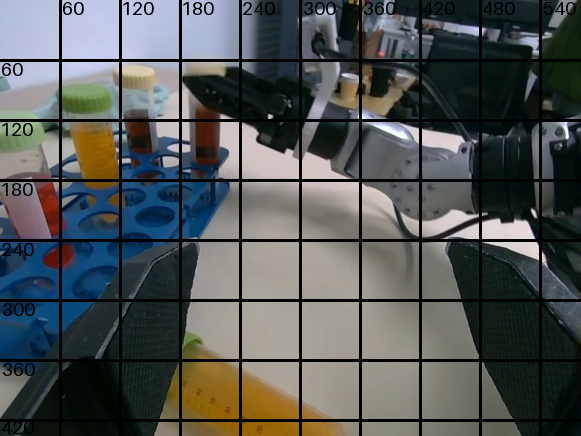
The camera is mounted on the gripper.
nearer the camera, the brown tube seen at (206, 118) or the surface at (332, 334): the surface at (332, 334)
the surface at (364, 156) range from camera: 31 cm
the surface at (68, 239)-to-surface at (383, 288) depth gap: 5 cm
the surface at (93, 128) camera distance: 26 cm
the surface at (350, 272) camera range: 29 cm
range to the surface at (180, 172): 32 cm
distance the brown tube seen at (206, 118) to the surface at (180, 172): 5 cm
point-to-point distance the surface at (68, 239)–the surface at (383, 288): 23 cm
